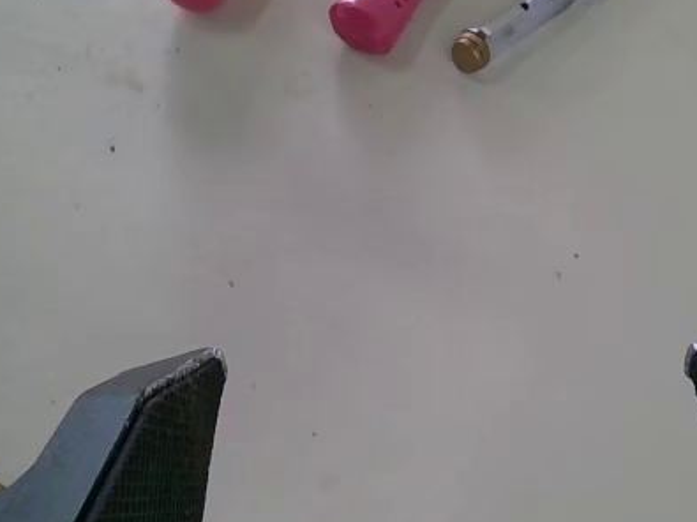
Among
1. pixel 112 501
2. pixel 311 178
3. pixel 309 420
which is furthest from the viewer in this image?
pixel 311 178

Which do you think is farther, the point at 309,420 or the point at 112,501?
the point at 309,420

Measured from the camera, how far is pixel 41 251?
0.194 m

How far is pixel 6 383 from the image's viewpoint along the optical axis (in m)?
0.178

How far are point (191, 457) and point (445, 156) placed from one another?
14.9 centimetres

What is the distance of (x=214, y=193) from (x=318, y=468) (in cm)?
8.5

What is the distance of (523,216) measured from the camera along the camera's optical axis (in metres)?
0.207

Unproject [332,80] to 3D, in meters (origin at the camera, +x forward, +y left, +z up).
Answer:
(0.225, 0.004, 0.057)

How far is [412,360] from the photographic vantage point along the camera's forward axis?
18.4 centimetres

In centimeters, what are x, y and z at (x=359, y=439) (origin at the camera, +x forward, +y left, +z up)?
(17.4, -0.3, -4.6)

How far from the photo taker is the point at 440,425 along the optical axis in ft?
0.578

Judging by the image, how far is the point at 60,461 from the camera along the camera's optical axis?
0.216ft

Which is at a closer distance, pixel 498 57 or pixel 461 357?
pixel 461 357

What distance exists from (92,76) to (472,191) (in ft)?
0.395

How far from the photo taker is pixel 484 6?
23.9 cm

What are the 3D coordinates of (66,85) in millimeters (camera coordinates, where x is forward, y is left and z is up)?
(218, 84, 52)

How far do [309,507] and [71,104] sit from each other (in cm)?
13.8

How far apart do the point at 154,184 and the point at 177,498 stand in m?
0.139

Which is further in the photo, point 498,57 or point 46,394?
point 498,57

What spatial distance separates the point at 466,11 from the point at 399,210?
0.081 meters

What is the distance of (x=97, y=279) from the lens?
19.1 cm

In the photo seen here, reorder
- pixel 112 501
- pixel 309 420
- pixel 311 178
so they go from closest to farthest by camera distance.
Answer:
pixel 112 501
pixel 309 420
pixel 311 178

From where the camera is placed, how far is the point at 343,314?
0.190 meters
